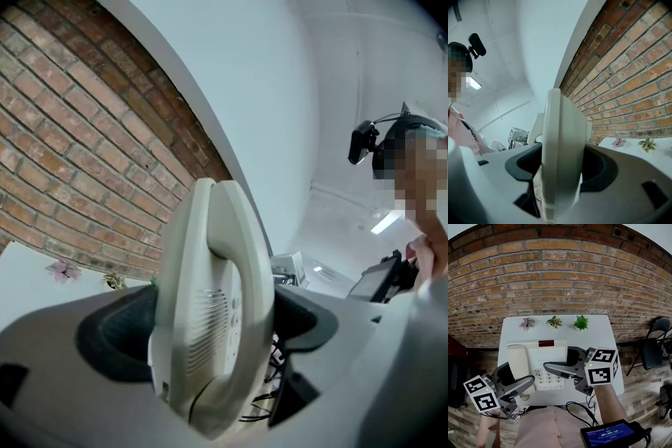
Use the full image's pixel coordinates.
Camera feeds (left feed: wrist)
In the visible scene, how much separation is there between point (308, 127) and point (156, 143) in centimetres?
134.8

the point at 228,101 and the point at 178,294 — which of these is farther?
the point at 228,101

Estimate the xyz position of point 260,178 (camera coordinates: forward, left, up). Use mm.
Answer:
(665, -192, 235)

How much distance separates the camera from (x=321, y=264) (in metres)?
3.31

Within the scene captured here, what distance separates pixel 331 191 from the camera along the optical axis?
1.85 meters

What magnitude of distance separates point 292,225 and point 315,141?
1288mm

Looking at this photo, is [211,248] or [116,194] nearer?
[211,248]

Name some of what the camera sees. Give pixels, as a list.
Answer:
- telephone (211,306)

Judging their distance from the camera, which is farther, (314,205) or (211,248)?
(314,205)

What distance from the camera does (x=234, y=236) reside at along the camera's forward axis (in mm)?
72

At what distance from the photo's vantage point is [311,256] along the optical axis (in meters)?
3.62

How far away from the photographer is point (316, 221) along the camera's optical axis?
8.914 ft

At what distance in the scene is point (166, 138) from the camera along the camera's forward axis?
0.38m

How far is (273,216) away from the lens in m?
1.08

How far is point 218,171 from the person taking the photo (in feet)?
2.03

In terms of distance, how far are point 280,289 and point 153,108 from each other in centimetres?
52.6

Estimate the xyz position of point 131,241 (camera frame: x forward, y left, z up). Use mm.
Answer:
(434, 352, -70)

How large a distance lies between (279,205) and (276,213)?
0.09 metres
